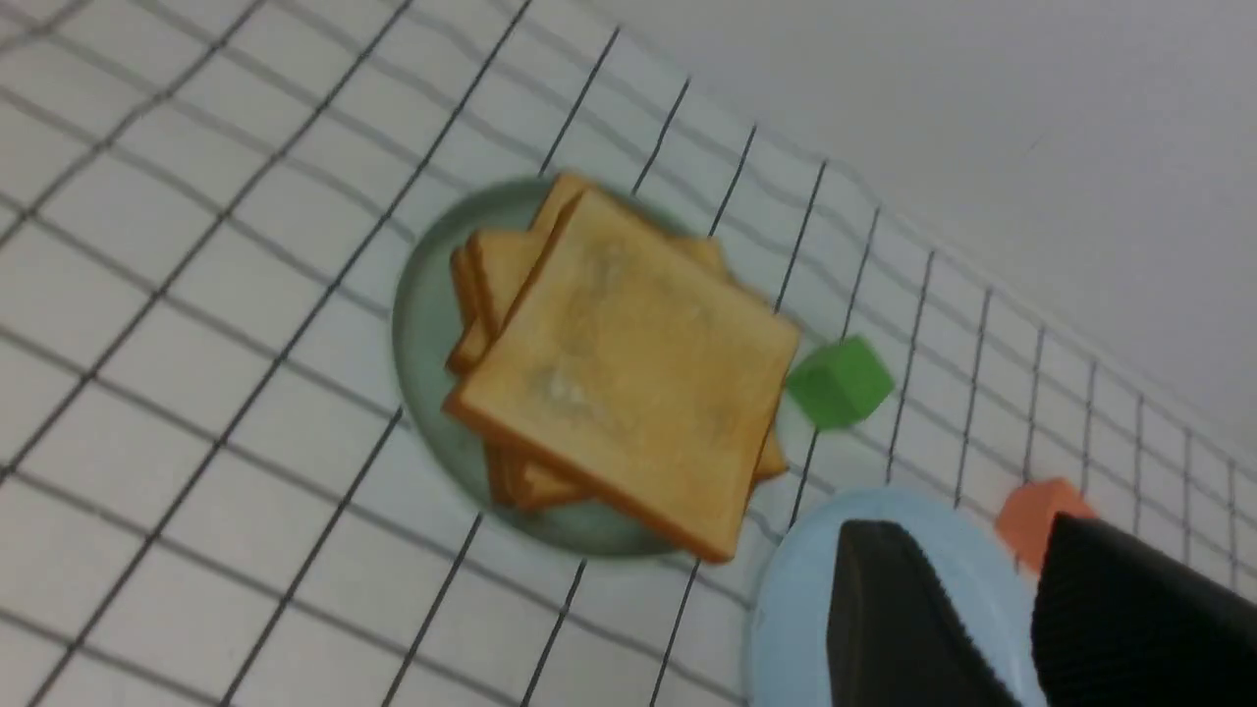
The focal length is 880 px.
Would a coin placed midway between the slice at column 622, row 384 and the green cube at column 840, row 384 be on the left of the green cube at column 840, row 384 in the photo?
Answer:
Yes
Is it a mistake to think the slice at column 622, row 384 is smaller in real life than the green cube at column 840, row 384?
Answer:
Yes
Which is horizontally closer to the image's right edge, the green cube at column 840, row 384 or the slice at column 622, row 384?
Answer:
The green cube
